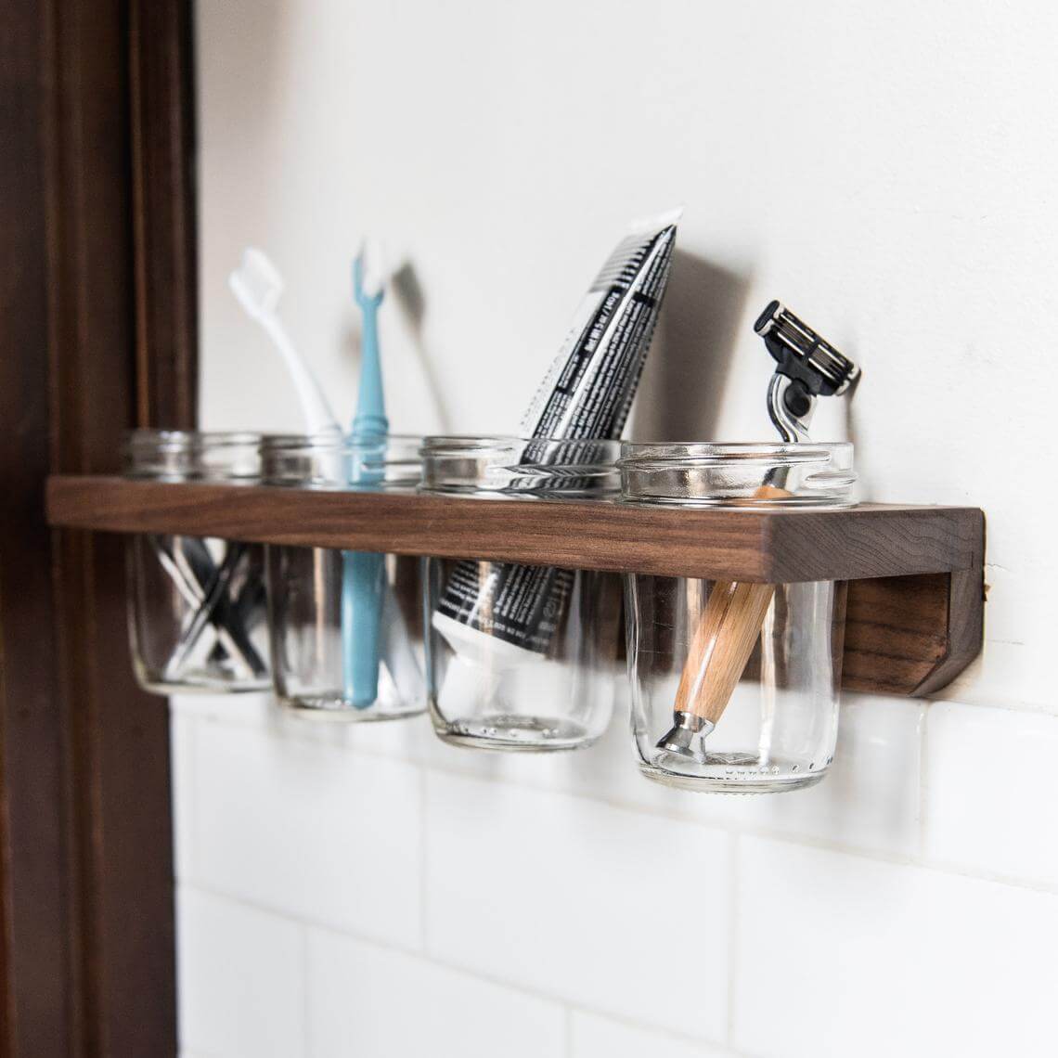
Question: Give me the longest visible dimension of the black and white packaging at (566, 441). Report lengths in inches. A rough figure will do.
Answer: The object referred to as the black and white packaging at (566, 441) is roughly 7 in long.

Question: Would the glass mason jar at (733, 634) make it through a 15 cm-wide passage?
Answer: yes

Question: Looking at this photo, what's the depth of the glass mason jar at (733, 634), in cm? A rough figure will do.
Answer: The glass mason jar at (733, 634) appears at a camera distance of 67 cm.

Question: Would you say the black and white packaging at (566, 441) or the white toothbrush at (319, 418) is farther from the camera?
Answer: Of the two, the black and white packaging at (566, 441) and the white toothbrush at (319, 418), the farther is the white toothbrush.

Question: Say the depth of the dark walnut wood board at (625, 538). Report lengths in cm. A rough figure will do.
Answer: From the lens, the dark walnut wood board at (625, 538) is about 66 cm away.

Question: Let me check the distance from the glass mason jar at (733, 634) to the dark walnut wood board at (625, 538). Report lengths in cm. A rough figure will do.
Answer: The dark walnut wood board at (625, 538) lies at a distance from the glass mason jar at (733, 634) of about 5 cm.

